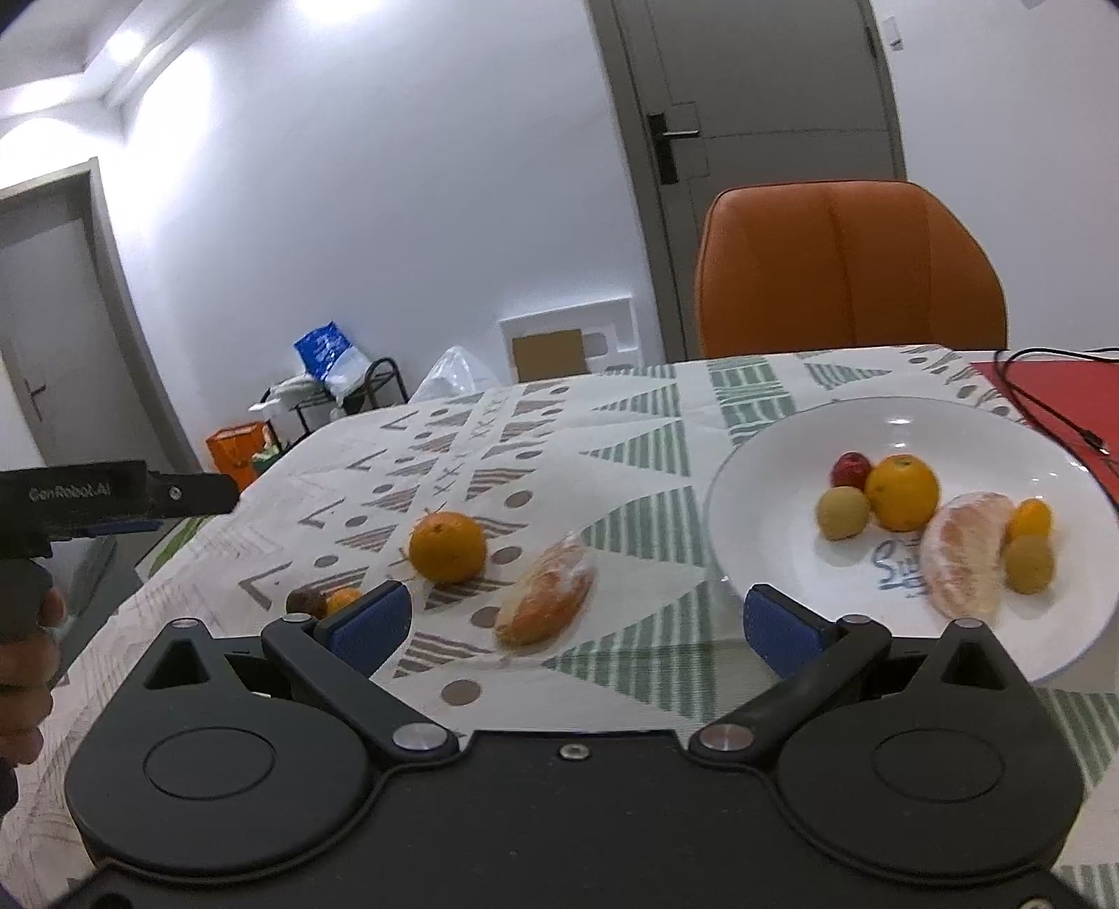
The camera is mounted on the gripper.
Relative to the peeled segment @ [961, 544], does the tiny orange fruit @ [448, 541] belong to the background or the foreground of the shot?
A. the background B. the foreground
A.
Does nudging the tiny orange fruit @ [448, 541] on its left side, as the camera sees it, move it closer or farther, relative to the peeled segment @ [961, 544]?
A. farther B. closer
B.
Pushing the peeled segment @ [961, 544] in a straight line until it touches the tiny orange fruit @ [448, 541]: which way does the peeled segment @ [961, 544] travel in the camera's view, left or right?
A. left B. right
A.
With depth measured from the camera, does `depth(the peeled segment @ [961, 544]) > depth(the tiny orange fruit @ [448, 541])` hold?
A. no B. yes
A.
